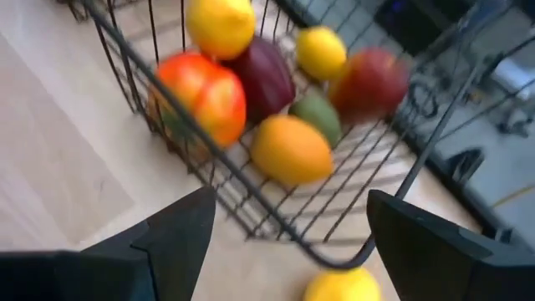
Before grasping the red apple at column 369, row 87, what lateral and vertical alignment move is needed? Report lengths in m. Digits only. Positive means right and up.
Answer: [0.090, 0.022]
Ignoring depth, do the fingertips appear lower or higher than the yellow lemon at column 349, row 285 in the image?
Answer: higher
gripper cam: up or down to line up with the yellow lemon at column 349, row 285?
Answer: down
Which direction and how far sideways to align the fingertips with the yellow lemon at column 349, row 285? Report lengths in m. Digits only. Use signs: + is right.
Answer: 0.051
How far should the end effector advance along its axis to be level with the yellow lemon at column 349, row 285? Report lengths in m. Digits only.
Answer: 0.061
